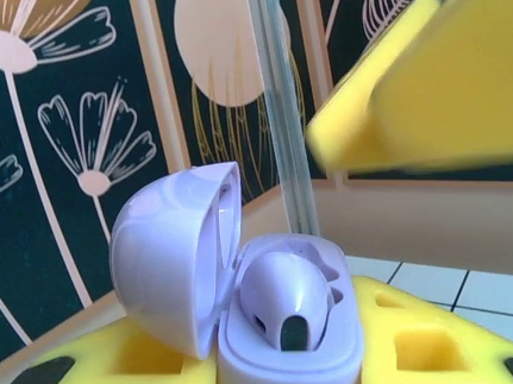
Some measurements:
Query: Would pulling the lid toward the earbud at x=287, y=298 mean dragging it to the left in the image? Answer in JSON.
Result: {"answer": "no"}
Query: Starting at the middle of the photo, does the path to the lid head away from or towards the left border? Answer in JSON.
Result: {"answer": "towards"}
Query: Was the camera aimed too far right to have the lilac charging case at x=179, y=265 centred? Answer in JSON.
Result: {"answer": "yes"}
Query: On which side should I place a label so it stays clear of the lilac charging case at x=179, y=265, right or left? Answer in JSON.
Result: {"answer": "right"}
